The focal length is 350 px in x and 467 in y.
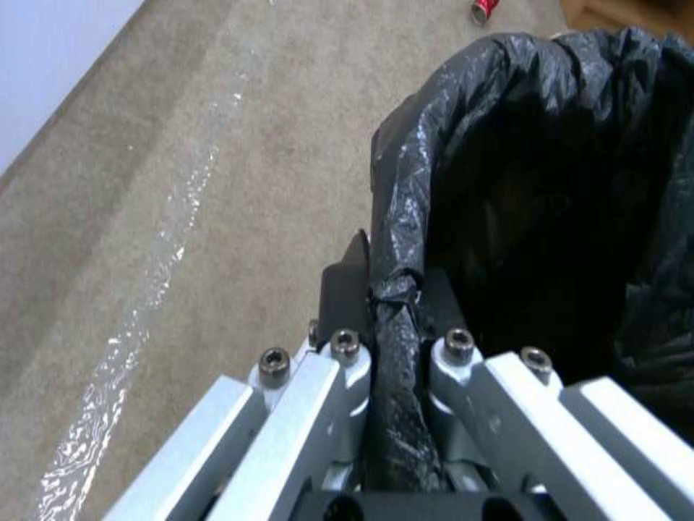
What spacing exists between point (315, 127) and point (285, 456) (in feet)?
2.23

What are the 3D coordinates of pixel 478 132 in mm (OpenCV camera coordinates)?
(60, -44, 162)

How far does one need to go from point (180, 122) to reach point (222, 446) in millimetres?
656

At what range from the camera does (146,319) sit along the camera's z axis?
1.592ft

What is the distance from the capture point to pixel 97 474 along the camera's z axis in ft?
1.33

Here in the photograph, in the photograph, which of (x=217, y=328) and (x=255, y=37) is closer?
(x=217, y=328)

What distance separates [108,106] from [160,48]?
14.4 cm

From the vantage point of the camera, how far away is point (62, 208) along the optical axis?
0.52 m

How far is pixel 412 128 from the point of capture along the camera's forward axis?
0.439ft

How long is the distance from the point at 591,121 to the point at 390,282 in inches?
5.47

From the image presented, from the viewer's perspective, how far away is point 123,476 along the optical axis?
0.41 m

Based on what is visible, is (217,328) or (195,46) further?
(195,46)

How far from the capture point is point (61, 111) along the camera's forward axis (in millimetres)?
567

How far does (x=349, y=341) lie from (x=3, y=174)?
64.1 cm

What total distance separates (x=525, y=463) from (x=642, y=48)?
0.18 meters

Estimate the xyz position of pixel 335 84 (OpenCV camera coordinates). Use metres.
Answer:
(-0.029, -0.288, 0.772)

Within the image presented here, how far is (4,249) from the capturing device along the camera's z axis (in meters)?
0.47

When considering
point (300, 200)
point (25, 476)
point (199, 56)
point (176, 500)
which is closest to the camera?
point (176, 500)

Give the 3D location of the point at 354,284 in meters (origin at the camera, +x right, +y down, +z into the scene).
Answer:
(0.002, 0.006, 0.121)

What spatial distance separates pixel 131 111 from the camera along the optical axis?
2.013ft

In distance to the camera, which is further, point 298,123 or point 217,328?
point 298,123

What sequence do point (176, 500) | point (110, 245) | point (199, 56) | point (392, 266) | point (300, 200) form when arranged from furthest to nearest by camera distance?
point (199, 56), point (300, 200), point (110, 245), point (392, 266), point (176, 500)

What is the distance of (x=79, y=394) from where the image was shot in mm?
431
